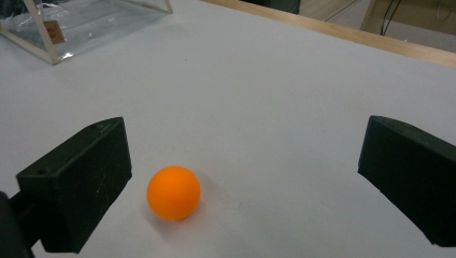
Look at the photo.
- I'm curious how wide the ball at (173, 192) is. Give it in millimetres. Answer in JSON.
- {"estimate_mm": 39}
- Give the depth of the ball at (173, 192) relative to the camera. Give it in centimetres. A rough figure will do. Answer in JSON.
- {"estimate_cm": 16}
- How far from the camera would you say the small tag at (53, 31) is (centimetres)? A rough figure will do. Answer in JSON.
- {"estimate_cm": 34}
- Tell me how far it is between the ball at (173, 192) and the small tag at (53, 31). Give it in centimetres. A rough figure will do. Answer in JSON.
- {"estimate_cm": 33}
